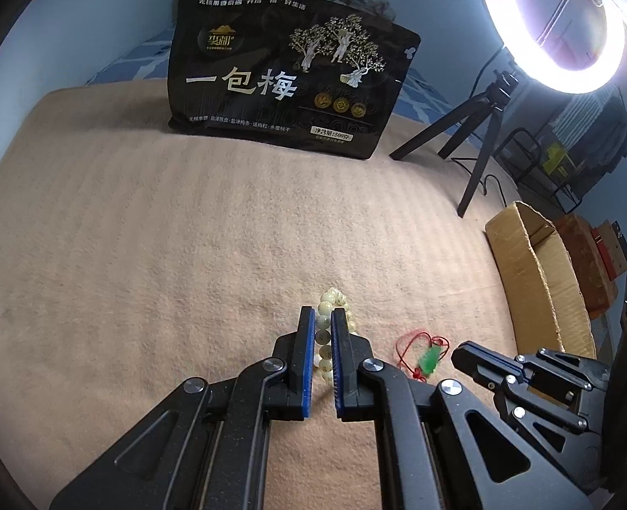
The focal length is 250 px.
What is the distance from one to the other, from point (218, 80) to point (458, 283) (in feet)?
1.032

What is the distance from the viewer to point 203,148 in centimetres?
21.8

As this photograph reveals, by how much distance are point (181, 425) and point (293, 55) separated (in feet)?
0.887

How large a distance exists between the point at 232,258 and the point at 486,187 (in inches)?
17.40

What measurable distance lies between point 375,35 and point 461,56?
5.461 ft

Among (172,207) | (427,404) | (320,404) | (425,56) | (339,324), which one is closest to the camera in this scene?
(427,404)

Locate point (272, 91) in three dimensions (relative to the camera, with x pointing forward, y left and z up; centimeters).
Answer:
(21.2, 4.1, 16.1)

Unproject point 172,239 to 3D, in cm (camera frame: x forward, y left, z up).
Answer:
(16.5, 10.2, 1.1)

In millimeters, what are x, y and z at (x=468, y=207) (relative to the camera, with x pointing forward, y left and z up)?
(314, -223, 68)

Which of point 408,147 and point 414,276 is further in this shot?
point 408,147

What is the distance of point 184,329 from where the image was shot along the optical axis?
139mm

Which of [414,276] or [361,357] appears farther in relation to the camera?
[414,276]

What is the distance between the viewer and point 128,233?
0.506 feet

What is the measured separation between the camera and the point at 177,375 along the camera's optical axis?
124 millimetres

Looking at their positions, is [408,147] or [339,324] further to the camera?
[408,147]

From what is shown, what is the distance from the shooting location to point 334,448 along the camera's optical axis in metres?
0.126

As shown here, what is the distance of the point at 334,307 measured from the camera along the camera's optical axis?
5.18 inches

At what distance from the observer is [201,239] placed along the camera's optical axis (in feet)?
0.567

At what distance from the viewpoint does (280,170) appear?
9.12 inches

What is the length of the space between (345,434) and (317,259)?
129 mm

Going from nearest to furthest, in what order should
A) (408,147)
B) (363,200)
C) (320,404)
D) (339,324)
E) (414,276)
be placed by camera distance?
(339,324) < (320,404) < (414,276) < (363,200) < (408,147)

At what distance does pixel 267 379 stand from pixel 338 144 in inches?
9.87

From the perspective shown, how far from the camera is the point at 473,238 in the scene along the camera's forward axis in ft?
0.916
